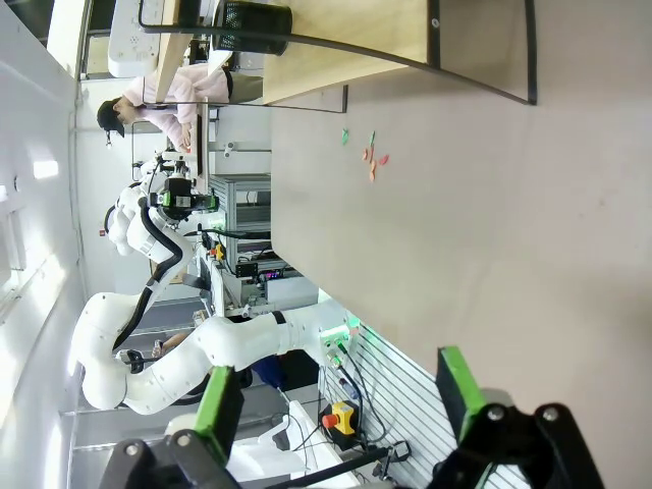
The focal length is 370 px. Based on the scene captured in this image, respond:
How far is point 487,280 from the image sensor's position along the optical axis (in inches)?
17.75

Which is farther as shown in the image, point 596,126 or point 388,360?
point 388,360

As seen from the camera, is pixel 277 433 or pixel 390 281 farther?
pixel 277 433

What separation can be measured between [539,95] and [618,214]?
16.0cm

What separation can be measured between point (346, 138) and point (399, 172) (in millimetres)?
163

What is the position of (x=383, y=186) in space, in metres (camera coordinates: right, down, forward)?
(0.111, -0.121, 0.636)

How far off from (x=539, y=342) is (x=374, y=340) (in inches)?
20.29

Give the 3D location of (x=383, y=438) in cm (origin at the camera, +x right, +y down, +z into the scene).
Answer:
(16.5, 47.4, 87.8)

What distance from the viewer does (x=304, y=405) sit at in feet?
4.12

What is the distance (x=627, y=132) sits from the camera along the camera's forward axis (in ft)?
0.81

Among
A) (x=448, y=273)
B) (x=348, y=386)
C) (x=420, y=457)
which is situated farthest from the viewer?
(x=348, y=386)

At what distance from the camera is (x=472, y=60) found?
42.1 centimetres

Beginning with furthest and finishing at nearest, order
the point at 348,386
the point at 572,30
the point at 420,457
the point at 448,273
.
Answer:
the point at 348,386, the point at 420,457, the point at 448,273, the point at 572,30

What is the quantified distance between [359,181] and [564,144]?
0.41 metres

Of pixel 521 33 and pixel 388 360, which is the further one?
pixel 388 360

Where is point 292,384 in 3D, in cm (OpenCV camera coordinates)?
(-16.7, 79.3, 220.1)

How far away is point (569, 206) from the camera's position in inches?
12.85

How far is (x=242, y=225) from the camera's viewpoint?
2.34m

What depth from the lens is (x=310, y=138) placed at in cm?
82.1

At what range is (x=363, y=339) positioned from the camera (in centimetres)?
91.8

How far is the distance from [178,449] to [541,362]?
418mm

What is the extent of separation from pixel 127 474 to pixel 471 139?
0.50m

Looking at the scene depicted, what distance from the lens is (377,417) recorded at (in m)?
0.90
